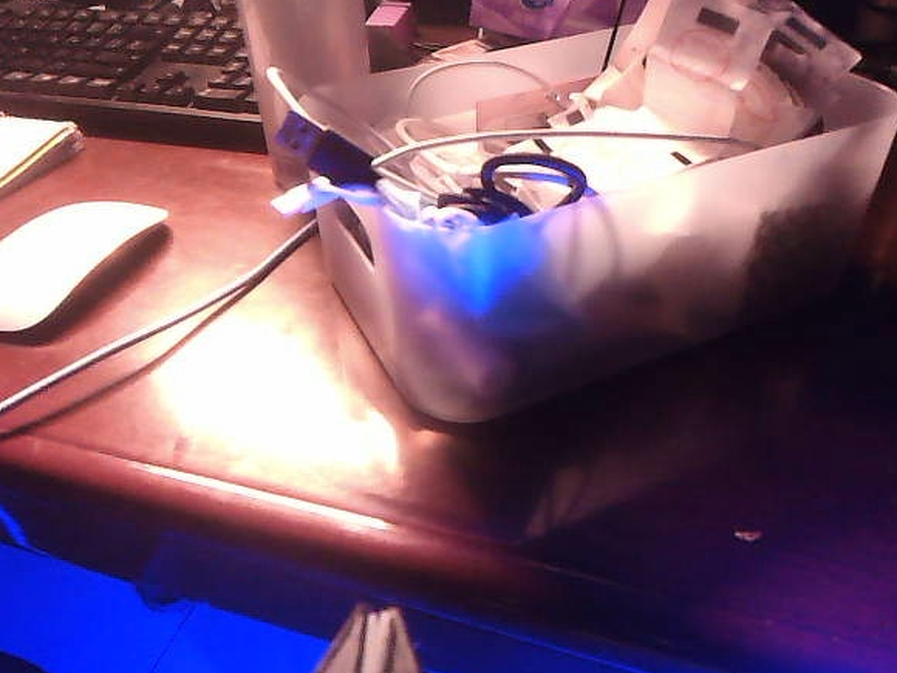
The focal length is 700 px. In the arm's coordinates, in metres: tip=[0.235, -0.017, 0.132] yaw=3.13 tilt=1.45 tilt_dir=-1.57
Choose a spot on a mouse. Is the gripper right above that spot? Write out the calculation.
Mouse: pixel (54, 262)
Where the gripper would land: below the picture
Gap right in the picture ≈ -0.188 m
Gap up in the picture ≈ 0.243 m
Picture right, in the arm's axes = (cos(yaw), sin(yaw)) = (cos(3.13), sin(3.13)) = (-1.000, 0.012)
Picture up, in the arm's axes = (-sin(yaw), cos(yaw)) = (-0.012, -1.000)
Move = gap right × picture right + gap up × picture up = -0.188 × (-1.000, 0.012) + 0.243 × (-0.012, -1.000) = (0.185, -0.245) m
New position = tip + move = (0.235, -0.017) + (0.185, -0.245) = (0.420, -0.262) m
Length of the move = √(0.185² + (-0.245)²) = 0.307 m
Lined up (within 0.02 m)? 0.307 ≥ 0.02, so no
